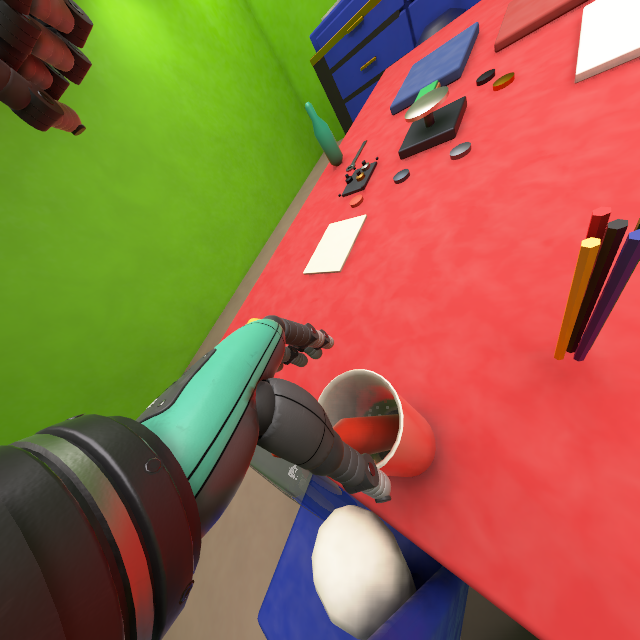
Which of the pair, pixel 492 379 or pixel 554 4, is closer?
pixel 492 379

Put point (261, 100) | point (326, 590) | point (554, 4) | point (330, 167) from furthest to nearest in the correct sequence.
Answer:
point (261, 100)
point (330, 167)
point (554, 4)
point (326, 590)

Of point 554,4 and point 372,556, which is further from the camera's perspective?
point 554,4

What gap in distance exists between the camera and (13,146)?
1.619 metres

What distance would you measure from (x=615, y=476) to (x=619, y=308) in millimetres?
177

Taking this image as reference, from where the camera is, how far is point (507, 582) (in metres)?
0.207

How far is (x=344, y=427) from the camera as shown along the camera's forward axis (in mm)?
216

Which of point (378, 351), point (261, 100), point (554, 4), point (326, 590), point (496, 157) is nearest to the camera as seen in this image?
point (326, 590)

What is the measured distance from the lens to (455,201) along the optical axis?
0.481 metres

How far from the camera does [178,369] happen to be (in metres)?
2.507

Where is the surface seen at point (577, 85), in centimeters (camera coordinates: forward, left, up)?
(45.2, -51.0, 46.5)

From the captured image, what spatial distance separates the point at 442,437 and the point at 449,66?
1125 mm

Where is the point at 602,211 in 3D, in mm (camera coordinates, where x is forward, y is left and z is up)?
(136, -168, 65)

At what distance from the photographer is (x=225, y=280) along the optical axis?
109.68 inches

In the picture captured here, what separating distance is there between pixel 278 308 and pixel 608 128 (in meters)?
0.715

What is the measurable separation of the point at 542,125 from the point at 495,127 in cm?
10.2

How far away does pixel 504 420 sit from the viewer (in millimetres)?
264

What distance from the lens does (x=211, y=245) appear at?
103.63 inches

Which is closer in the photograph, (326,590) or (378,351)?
(326,590)

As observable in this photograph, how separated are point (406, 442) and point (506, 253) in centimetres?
34.6

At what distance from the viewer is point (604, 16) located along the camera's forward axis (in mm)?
482

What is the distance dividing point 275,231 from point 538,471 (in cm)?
333.9

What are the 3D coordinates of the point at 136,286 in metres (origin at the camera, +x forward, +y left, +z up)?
(2.181, 1.754, 0.320)
